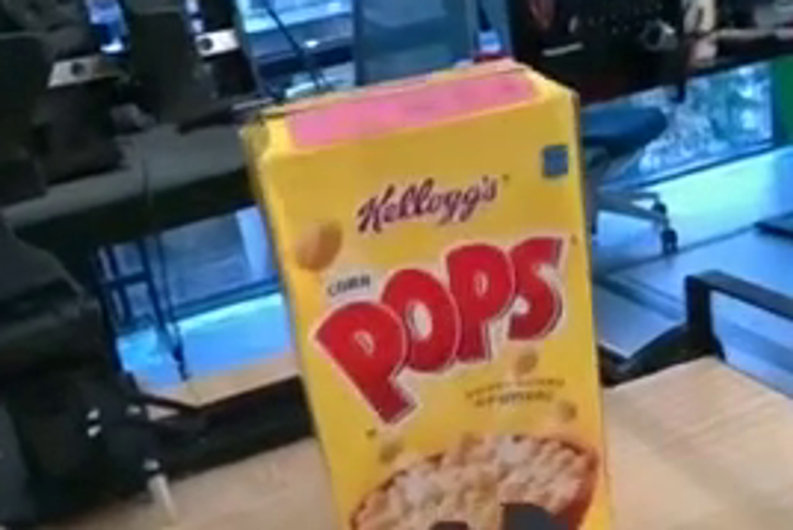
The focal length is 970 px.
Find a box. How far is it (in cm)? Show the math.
Location: (421, 170)
Edges: (301, 353), (590, 290)
Apparent size = sqrt((590 - 301)**2 + (353 - 290)**2) = 296 px
Physical size ~ 7.1 cm
Depth = focal length * physical size / apparent size = 970 * 7.1 / 296 = 23.3 cm
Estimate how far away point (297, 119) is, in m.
0.223
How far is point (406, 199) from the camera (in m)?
0.216
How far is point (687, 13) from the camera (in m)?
2.437
